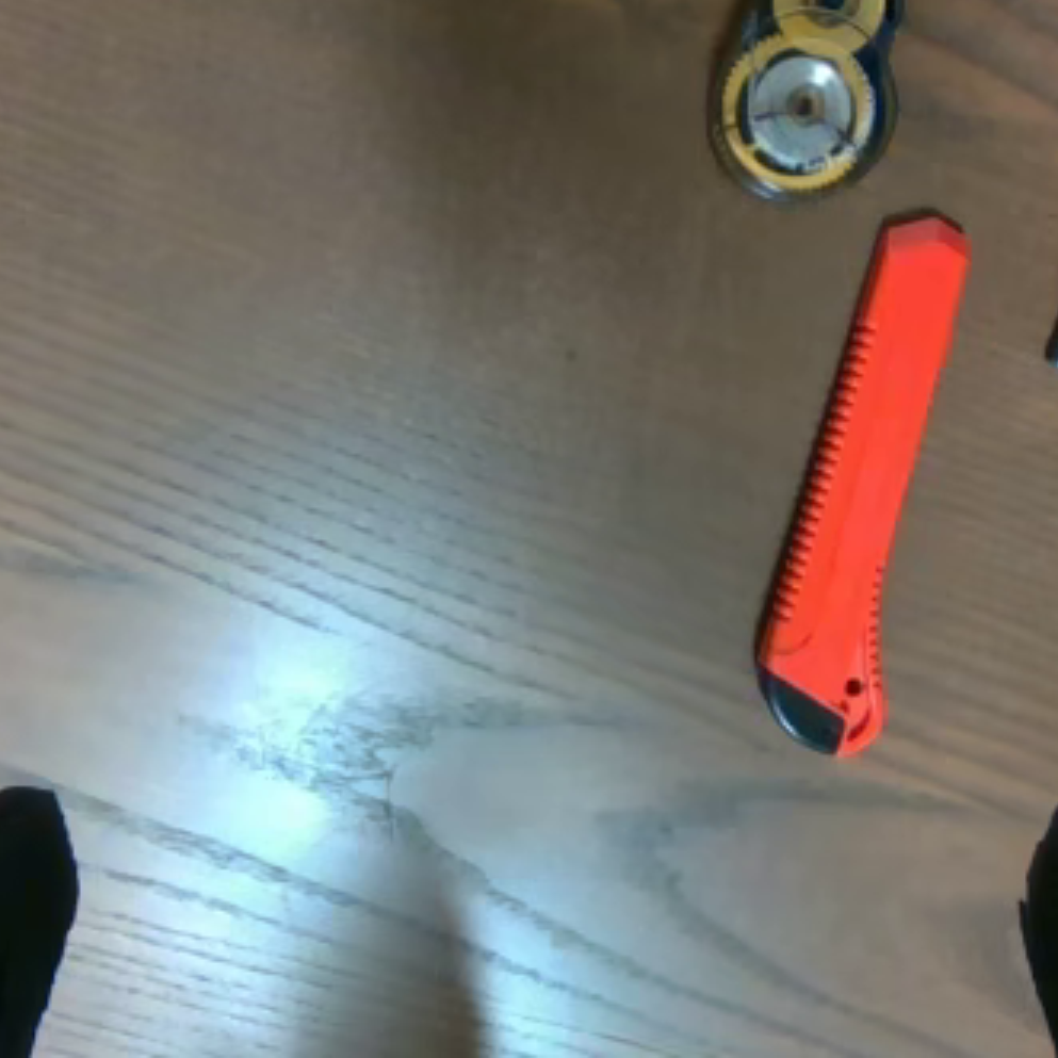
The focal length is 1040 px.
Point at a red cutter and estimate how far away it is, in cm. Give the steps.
Position in the image: (816, 644)
Opposite edges: (809, 746), (906, 221)
Span in the image = √((906 − 809)² + (746 − 221)²) = 534 px
True span ≈ 14.5 cm
Distance = focal length × true span ÷ span in the image = 1040 × 14.5 ÷ 534 = 28.2 cm
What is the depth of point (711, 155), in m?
0.276
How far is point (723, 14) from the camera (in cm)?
27.1
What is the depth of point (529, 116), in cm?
27.2
